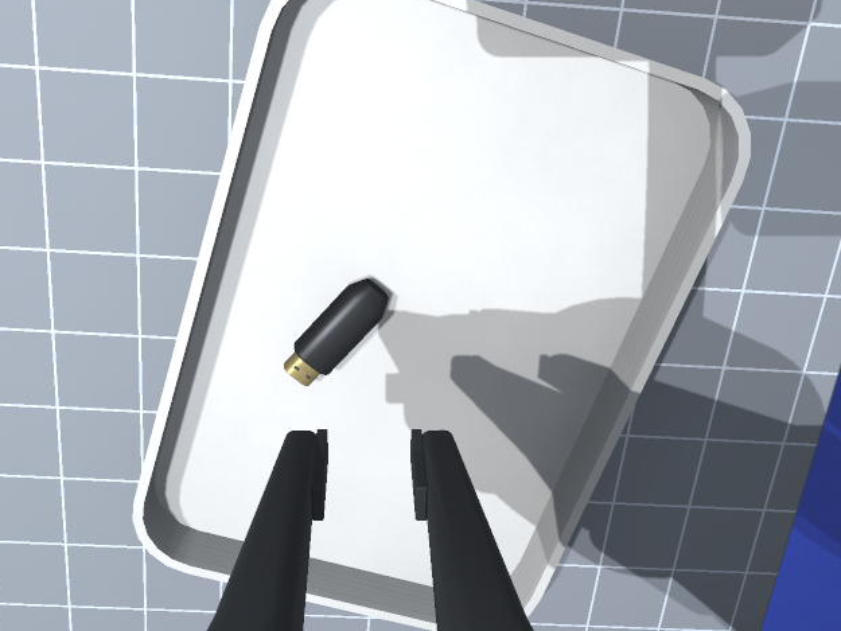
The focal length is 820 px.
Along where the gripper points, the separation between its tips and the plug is 8.2 centimeters.
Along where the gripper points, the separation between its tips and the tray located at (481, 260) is 9.6 centimeters.
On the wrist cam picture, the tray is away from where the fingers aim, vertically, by 0.7 centimeters up.
